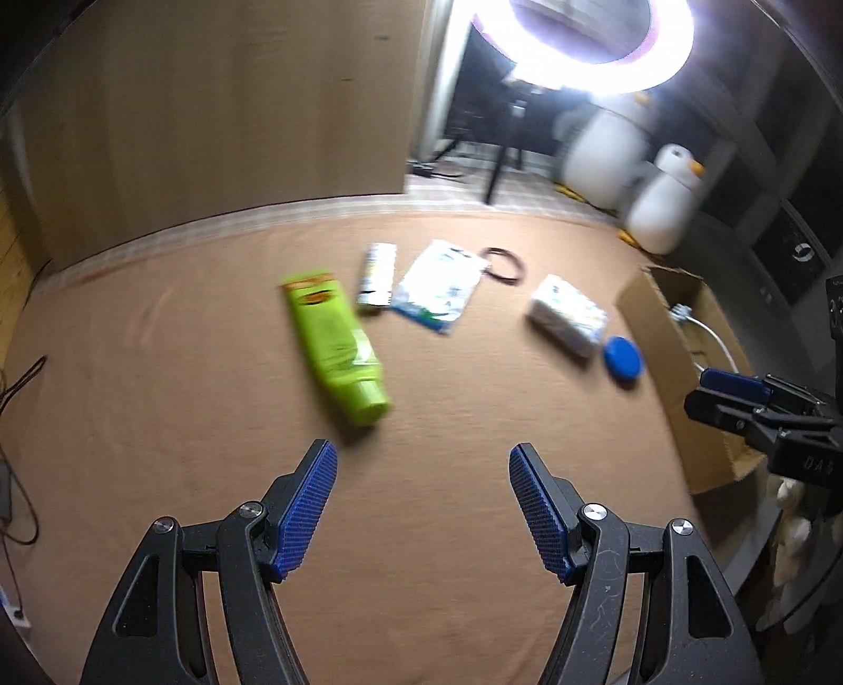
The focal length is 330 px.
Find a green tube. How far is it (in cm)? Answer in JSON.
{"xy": [337, 345], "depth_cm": 23.5}
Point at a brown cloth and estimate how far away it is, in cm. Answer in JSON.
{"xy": [158, 343], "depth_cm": 22.0}
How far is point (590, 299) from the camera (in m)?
0.338
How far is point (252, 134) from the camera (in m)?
0.258
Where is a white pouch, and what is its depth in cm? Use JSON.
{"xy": [440, 287], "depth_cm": 29.2}
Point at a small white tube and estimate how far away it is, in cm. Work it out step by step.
Pixel: (377, 277)
Edges: (360, 275), (393, 279)
Size in the image = √((393 - 360)² + (279 - 275)²) = 33 px
True size ≈ 3.0 cm
Distance = focal length · true size / size in the image = 330 · 3.0 / 33 = 30.0 cm
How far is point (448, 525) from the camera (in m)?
0.196
